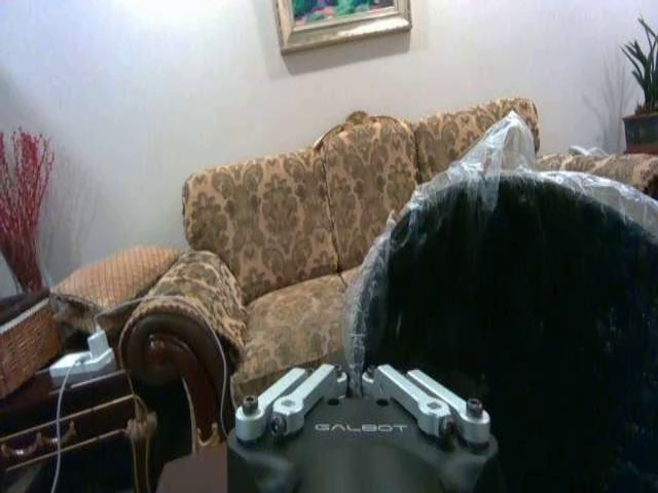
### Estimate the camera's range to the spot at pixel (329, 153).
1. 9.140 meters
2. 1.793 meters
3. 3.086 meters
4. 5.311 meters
2

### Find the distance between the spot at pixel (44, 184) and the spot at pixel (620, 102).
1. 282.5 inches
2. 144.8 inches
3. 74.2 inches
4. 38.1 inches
2

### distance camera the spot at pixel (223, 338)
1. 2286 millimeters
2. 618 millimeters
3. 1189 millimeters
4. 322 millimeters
3

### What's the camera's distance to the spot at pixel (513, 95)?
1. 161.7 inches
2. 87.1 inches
2

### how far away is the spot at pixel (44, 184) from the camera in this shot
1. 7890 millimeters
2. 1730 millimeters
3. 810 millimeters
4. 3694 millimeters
2

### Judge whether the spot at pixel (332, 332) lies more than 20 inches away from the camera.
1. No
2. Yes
2

